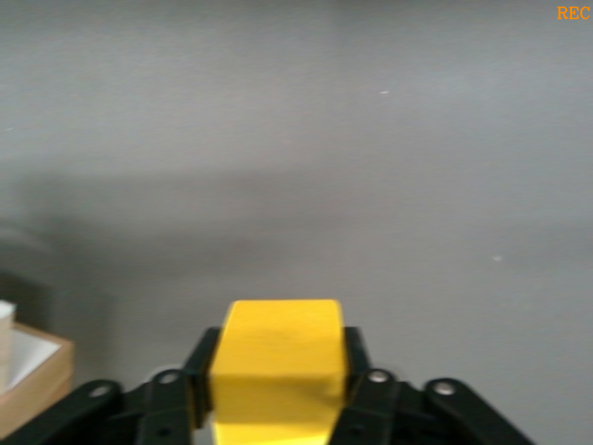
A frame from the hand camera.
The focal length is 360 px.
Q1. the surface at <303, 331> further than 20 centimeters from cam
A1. No.

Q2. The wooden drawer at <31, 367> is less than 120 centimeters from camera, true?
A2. Yes.

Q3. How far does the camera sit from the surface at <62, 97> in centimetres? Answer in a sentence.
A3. The z-distance from the camera to the surface at <62, 97> is 46.7 centimeters.

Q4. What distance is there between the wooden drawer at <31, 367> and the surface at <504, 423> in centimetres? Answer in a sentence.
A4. As the crow flies, the wooden drawer at <31, 367> to the surface at <504, 423> is 69.4 centimeters.

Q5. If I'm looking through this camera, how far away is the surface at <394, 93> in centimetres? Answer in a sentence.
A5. From the lens, the surface at <394, 93> is about 40.9 centimeters away.

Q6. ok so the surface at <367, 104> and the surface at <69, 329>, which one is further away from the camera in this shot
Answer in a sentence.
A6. Of the surface at <367, 104> and the surface at <69, 329>, the one farther from the camera is the surface at <69, 329>.

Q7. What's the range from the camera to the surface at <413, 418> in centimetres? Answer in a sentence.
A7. From where the picture was taken, the surface at <413, 418> is about 10.3 centimeters away.

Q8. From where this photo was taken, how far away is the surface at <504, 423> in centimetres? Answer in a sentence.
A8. Seen from the camera, the surface at <504, 423> lies at a depth of 9.2 centimeters.

